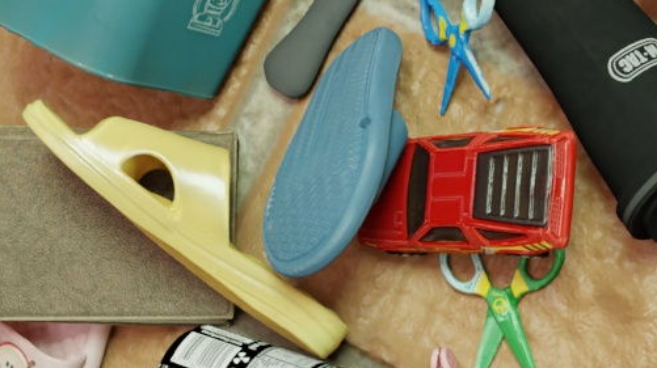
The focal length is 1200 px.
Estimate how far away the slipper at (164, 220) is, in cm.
82.9
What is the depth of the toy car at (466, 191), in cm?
79.5
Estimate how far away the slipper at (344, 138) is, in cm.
80.7
